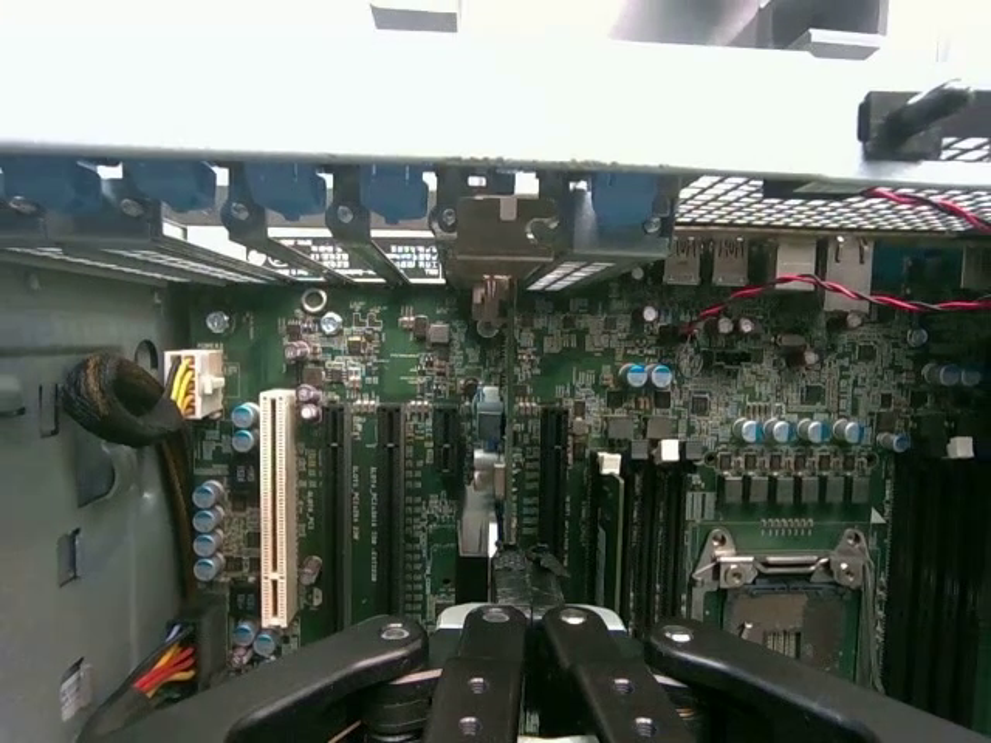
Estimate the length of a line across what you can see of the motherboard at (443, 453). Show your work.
Physical span ≈ 27.4 cm
Endpoints: (196, 447), (896, 465)
Span in pixels = √((896 − 196)² + (465 − 447)²) = 700 px
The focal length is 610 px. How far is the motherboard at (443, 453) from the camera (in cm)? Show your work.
Depth = focal length × physical span / span in pixels = 610 × 27.4 / 700 = 23.9 cm
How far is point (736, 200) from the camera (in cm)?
16.6
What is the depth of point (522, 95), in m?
0.08
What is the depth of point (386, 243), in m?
0.13
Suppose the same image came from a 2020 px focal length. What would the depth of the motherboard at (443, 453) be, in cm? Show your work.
Depth = focal length × physical span / span in pixels = 2020 × 27.4 / 700 = 79.1 cm
